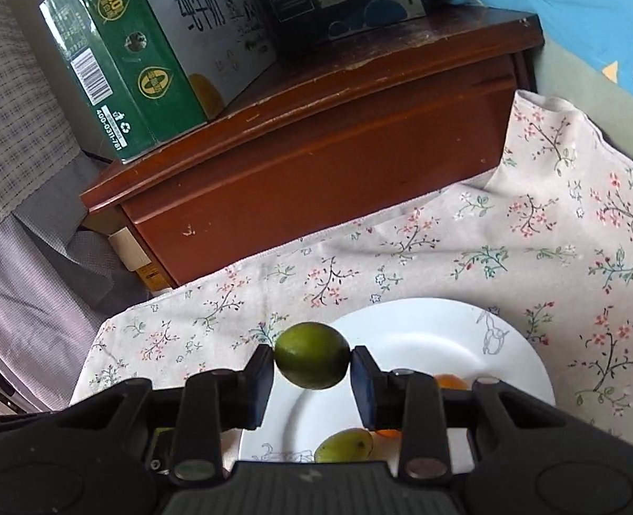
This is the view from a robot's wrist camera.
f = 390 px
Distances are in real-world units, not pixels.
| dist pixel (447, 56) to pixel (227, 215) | 26.6 cm |
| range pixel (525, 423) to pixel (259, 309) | 32.3 cm |
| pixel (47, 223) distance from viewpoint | 51.0 cm |
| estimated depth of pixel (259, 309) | 37.7 cm |
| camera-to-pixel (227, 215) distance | 40.2 cm |
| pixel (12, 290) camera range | 50.5 cm |
